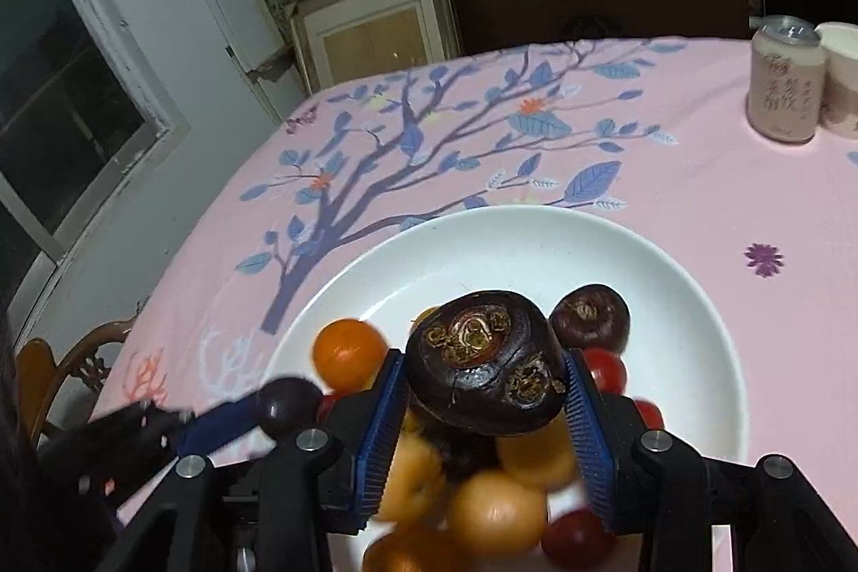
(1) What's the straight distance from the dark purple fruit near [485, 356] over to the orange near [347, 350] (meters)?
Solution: About 0.130 meters
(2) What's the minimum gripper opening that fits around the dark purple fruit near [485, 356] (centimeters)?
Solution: About 4.3 centimeters
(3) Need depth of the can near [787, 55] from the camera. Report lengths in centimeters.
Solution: About 22.5 centimeters
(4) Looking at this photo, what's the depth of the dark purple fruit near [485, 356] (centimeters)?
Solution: About 10.8 centimeters
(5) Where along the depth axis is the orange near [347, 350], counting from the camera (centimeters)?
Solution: About 21.3 centimeters
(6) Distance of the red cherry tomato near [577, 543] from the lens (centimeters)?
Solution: About 13.4 centimeters
